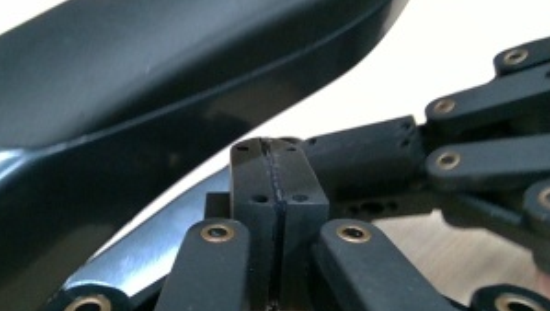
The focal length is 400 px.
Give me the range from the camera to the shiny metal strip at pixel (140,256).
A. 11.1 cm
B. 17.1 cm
A. 11.1 cm
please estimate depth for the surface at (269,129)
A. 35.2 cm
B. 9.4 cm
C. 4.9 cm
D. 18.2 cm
D. 18.2 cm
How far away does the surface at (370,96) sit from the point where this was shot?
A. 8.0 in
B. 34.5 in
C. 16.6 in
A. 8.0 in
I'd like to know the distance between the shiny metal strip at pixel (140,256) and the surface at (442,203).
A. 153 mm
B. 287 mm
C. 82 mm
C. 82 mm
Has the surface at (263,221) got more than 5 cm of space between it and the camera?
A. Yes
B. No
A. Yes
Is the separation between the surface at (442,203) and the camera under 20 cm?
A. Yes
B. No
A. Yes
